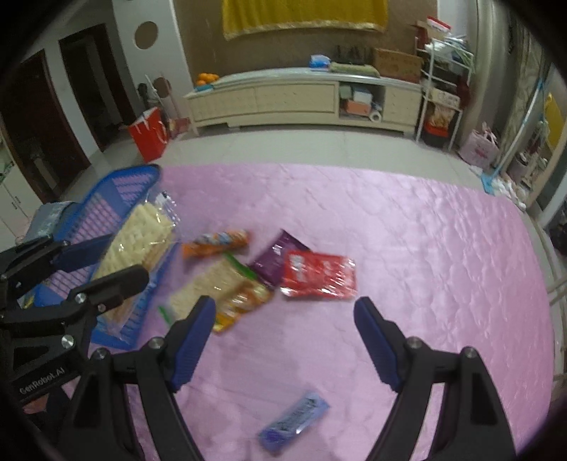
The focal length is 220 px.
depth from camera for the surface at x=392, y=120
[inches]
Approximately 47.6 inches
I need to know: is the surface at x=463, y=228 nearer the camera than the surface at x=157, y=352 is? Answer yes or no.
No
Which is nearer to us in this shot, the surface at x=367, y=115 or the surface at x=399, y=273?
The surface at x=399, y=273
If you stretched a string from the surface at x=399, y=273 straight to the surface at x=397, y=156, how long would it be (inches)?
Approximately 46.3 inches
